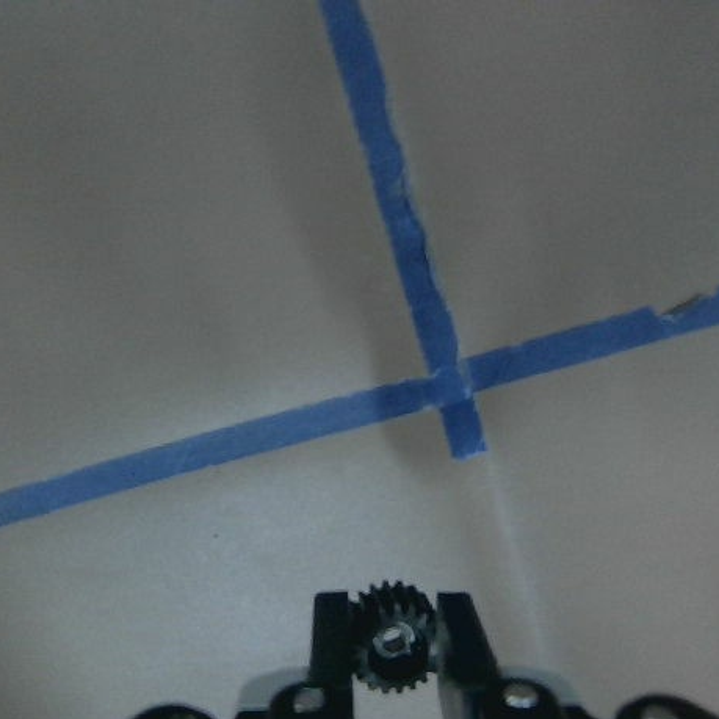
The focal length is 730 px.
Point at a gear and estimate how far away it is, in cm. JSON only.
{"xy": [392, 614], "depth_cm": 15.7}
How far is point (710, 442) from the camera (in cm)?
19.7
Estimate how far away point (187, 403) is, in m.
0.201
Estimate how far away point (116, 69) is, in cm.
17.7
